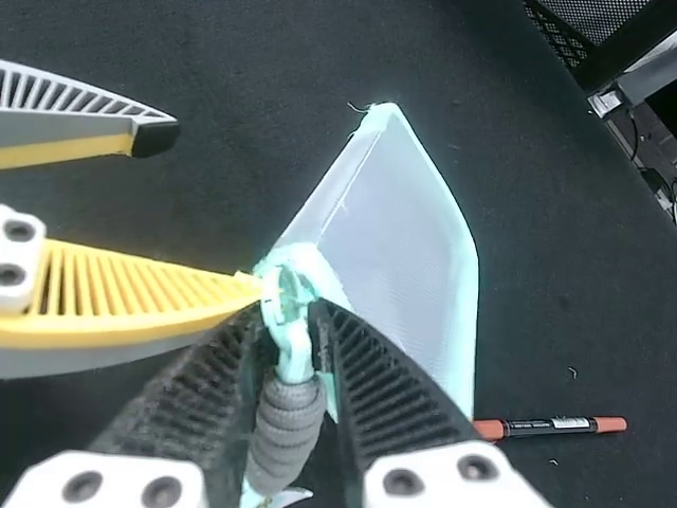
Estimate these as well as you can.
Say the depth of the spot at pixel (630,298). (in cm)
37.4cm
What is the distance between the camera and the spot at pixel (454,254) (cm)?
34.7cm
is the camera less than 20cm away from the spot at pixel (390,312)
no
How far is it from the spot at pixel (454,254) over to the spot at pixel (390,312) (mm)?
75mm
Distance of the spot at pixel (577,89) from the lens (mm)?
430mm
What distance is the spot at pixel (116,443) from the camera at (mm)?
82mm
